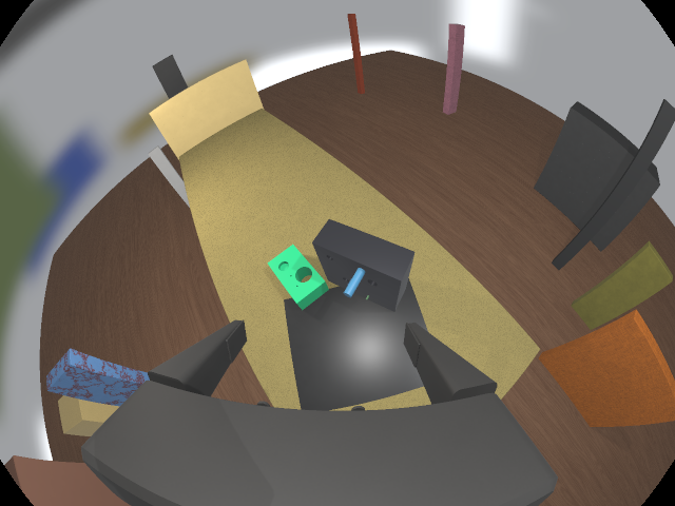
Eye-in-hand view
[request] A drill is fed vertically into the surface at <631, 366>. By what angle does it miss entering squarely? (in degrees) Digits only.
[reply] 90
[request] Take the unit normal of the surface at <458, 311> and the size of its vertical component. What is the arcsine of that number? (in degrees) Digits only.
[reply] 90
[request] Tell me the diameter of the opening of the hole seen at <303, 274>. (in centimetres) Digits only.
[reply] 4
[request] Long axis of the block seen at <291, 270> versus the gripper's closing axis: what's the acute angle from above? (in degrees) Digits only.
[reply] 51
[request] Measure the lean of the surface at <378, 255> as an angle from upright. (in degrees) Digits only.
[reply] 90
